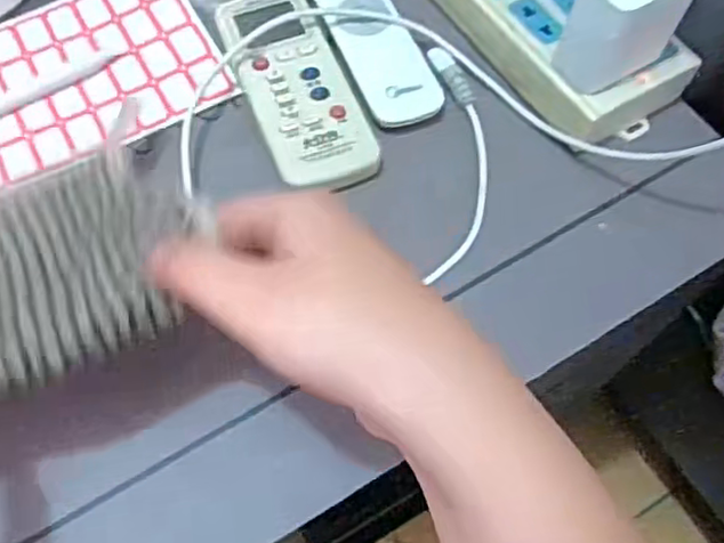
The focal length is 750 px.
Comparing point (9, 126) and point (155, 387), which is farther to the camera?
point (9, 126)

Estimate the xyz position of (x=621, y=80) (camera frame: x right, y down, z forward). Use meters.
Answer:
(0.132, -0.098, 0.401)

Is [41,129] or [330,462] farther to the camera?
[41,129]

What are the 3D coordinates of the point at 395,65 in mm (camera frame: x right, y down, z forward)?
(18, -115, 422)

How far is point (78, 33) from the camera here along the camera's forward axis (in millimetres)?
435

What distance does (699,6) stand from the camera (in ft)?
1.376

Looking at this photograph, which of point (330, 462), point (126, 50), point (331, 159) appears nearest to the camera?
point (330, 462)

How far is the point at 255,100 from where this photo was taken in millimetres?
405

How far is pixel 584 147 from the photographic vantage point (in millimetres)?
408

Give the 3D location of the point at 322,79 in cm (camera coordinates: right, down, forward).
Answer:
(-2.3, -10.5, 41.1)

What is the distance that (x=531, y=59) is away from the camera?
410mm

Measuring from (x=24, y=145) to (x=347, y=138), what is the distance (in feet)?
0.582

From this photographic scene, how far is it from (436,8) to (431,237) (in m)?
0.148

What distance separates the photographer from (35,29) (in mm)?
434

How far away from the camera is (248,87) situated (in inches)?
16.09

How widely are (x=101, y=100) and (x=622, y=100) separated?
0.281 meters

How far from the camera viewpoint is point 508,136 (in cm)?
42.1

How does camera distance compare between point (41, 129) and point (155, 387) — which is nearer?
point (155, 387)

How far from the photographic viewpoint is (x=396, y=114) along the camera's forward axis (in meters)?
0.412

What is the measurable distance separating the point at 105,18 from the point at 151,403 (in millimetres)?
241

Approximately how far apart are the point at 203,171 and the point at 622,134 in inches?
8.93

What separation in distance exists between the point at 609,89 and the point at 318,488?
0.820 feet

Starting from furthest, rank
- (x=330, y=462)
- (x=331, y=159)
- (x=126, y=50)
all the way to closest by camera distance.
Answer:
(x=126, y=50) → (x=331, y=159) → (x=330, y=462)
